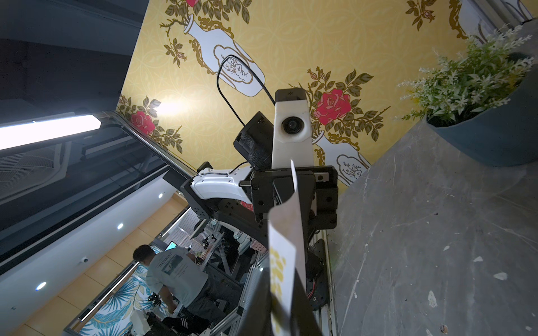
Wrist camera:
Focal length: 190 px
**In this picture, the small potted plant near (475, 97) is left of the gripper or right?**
Right.

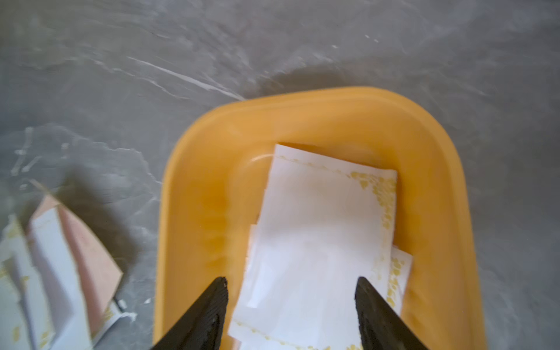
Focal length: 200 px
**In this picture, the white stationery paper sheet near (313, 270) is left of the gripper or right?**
Right.

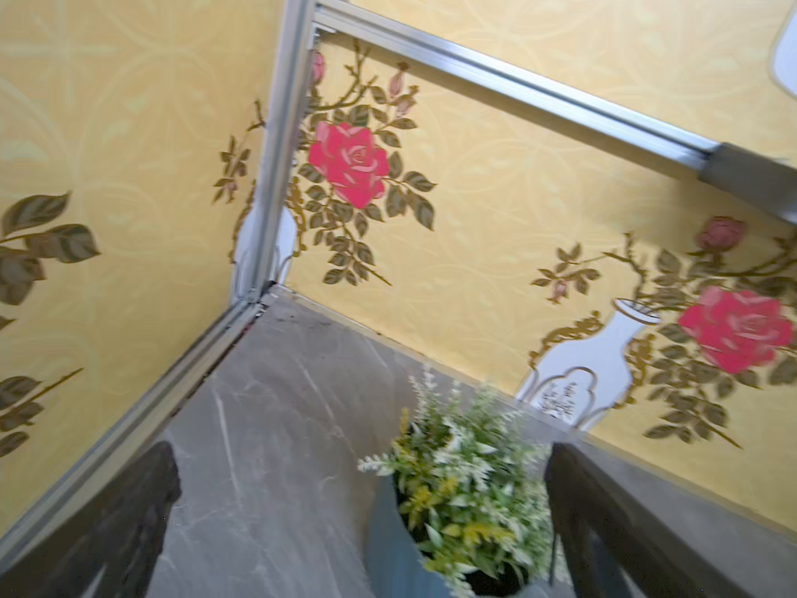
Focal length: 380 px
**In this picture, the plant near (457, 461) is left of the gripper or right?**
Right.

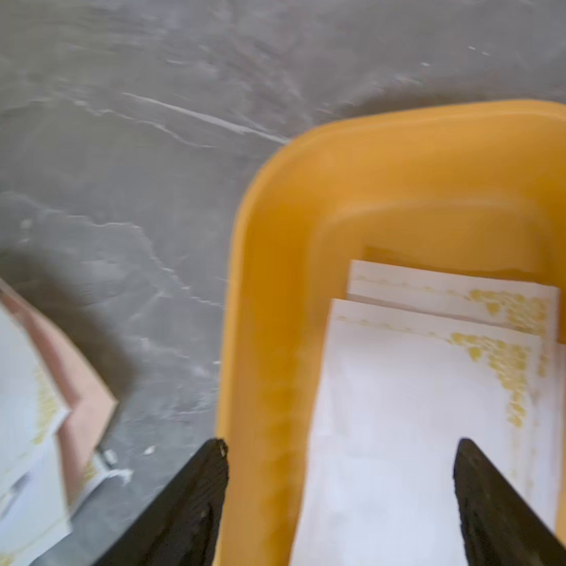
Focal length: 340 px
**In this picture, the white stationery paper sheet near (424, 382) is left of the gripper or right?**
Right.

